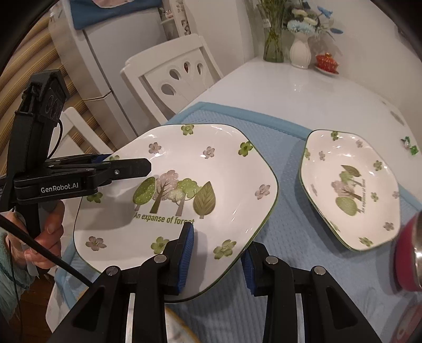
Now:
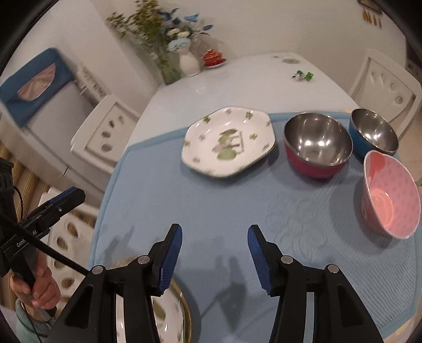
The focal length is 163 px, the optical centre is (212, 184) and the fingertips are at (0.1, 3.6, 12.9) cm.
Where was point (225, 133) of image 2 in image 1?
[348, 169]
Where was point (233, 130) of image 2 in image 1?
[356, 171]
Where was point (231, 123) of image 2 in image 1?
[355, 159]
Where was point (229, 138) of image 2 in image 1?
[352, 181]
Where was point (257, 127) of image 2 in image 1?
[382, 188]
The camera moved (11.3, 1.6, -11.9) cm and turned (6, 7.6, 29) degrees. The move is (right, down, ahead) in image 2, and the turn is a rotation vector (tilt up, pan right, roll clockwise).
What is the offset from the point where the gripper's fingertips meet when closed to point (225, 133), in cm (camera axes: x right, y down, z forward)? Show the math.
Same point in image 1: (348, 169)
Lens distortion: too large to triangulate
Depth by eye: about 31.6 cm
Right of the camera: about 2.7 cm
Down from the camera: about -10.3 cm
Offset = (right, down, depth) - fingertips = (2.7, -10.3, 31.6) - (0.1, 3.6, 12.9) = (2.6, -13.9, 18.7) cm
Between the fingers? no
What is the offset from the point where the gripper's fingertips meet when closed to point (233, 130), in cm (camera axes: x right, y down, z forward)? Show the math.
Same point in image 1: (356, 171)
Lens distortion: too large to triangulate
Depth by eye: about 31.3 cm
Right of the camera: about 4.1 cm
Down from the camera: about -10.9 cm
Offset = (right, down, depth) - fingertips = (4.1, -10.9, 31.3) - (0.1, 3.6, 12.9) = (4.0, -14.5, 18.4) cm
Between the fingers? no
